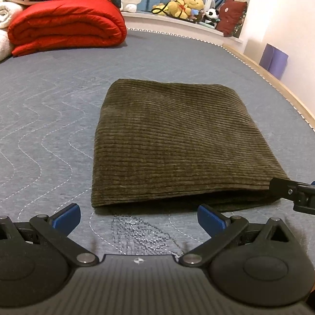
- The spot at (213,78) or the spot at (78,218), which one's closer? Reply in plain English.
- Of the spot at (78,218) and the spot at (213,78), the shallower in depth is the spot at (78,218).
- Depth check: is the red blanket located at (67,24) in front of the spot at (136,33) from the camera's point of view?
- yes
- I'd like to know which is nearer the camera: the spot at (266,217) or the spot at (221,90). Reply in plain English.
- Comparing the spot at (266,217) with the spot at (221,90), the nearer to the camera is the spot at (266,217).
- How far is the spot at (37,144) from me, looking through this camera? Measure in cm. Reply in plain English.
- In camera coordinates, the spot at (37,144) has a depth of 24.8cm.
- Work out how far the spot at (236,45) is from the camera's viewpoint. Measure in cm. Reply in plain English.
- The depth at the spot at (236,45) is 126.0cm.
